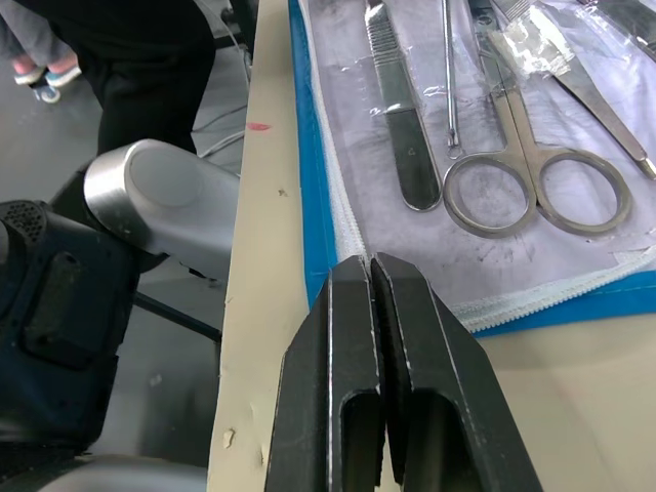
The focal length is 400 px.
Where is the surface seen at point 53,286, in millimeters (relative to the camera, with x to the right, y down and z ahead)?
(-144, 24, 210)

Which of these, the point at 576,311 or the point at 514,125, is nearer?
the point at 576,311

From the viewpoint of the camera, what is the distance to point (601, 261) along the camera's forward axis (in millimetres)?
94

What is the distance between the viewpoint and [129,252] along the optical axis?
0.904ft

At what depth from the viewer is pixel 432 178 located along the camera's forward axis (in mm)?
114

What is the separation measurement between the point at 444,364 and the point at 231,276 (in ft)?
0.22

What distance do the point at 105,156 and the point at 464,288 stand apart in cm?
29.0

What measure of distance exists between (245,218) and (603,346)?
0.320ft

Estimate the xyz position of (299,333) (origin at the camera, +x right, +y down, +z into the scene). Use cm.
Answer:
(-0.5, 1.6, 7.0)

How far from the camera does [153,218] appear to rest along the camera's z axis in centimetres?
27.8

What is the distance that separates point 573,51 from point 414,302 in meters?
0.11

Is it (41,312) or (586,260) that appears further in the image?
(41,312)

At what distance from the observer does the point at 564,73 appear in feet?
0.41

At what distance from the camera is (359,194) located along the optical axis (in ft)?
0.38

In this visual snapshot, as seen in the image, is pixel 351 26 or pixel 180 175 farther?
pixel 180 175

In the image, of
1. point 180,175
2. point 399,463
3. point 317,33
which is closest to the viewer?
point 399,463

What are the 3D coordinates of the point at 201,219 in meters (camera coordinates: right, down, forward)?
(-0.096, -0.016, 0.306)

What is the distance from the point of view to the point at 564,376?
0.09m

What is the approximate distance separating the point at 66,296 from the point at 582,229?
0.23 m

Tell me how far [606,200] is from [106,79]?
0.92 m

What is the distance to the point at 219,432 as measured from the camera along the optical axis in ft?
0.32

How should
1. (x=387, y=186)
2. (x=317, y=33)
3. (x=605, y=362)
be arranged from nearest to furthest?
(x=605, y=362), (x=387, y=186), (x=317, y=33)

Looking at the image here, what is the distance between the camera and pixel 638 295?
9.0 centimetres
